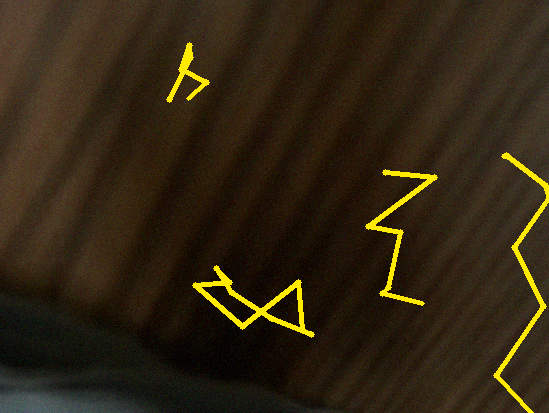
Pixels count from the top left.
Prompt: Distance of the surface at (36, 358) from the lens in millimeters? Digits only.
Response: 111

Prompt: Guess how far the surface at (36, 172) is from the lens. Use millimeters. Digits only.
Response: 104

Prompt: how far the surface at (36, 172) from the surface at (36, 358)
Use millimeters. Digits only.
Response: 24

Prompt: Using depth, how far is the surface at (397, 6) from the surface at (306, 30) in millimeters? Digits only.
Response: 10

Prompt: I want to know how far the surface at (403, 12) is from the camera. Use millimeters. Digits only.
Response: 90

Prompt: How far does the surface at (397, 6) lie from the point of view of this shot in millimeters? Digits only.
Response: 90

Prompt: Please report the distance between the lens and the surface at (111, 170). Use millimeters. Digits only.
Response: 103

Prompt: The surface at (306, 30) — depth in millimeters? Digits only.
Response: 92

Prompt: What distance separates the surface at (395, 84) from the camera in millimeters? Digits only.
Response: 94

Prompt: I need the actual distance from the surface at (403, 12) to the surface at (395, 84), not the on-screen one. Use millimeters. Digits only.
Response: 8

